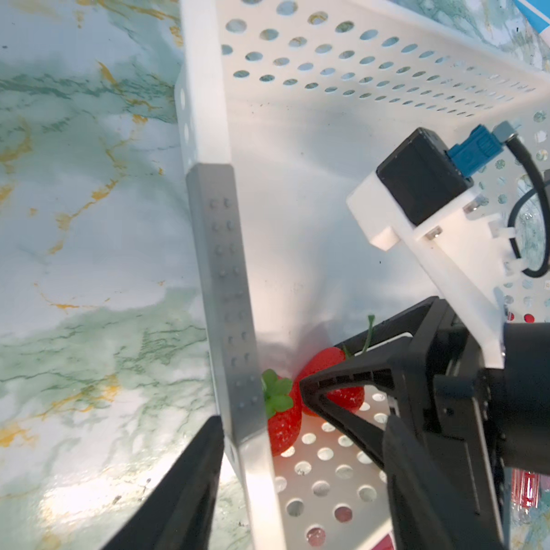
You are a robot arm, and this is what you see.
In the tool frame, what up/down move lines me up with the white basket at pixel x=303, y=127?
You'd move 69 mm up.

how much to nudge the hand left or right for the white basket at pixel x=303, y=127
Roughly 5 mm to the right.

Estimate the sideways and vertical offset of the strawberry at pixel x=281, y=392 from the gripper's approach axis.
Shift 8 mm to the left and 51 mm down.

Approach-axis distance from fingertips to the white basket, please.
About 159 mm along the axis.

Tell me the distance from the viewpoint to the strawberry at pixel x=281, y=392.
Around 171 mm.

